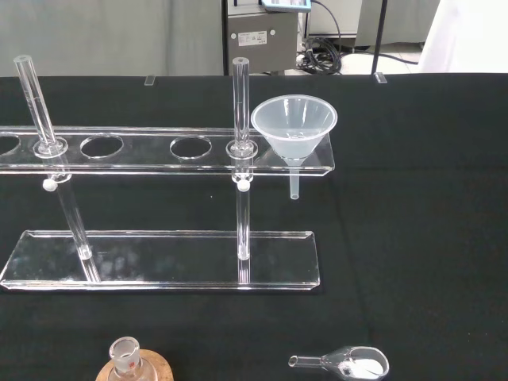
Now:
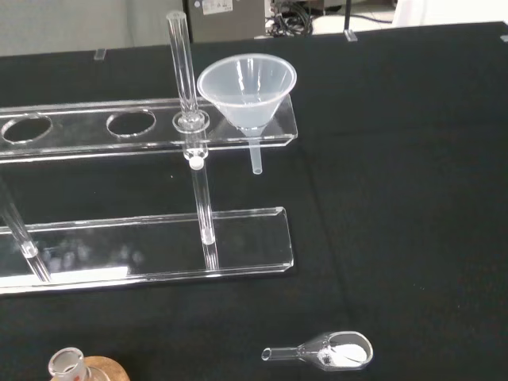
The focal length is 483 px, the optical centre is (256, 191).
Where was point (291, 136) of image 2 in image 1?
[329, 168]
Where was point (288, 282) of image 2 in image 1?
[313, 299]
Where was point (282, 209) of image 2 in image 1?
[311, 233]
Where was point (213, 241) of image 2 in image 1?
[248, 257]
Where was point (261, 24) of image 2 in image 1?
[292, 58]
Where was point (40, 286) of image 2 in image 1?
[92, 286]
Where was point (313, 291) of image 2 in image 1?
[336, 309]
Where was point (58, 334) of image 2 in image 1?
[107, 328]
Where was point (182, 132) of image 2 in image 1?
[233, 158]
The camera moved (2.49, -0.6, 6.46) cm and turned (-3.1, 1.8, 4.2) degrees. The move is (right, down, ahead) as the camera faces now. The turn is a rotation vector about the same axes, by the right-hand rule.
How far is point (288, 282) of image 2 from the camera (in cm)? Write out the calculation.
In image 1: (313, 299)
Lens distortion: small
With the camera's turn undone = (313, 299) rotated by (3.1, -1.8, -4.2) degrees = (304, 268)
Parallax in x = 304 - 288 = 16 px
Pixels from centre = 304 - 256 = 48 px
Depth = (focal length * move right - pixels from centre * move ahead) / parallax = (483 * 2.49 - 48 * 6.46) / 16 = (1202.67 - 310.08) / 16 = 892.59 / 16 = 55.8 cm
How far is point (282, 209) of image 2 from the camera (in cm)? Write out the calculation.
In image 1: (311, 233)
Lens distortion: small
With the camera's turn undone = (311, 233) rotated by (3.1, -1.8, -4.2) degrees = (297, 203)
Parallax in x = 297 - 282 = 15 px
Pixels from centre = 297 - 256 = 41 px
Depth = (focal length * move right - pixels from centre * move ahead) / parallax = (483 * 2.49 - 41 * 6.46) / 15 = (1202.67 - 264.86) / 15 = 937.81 / 15 = 62.5 cm
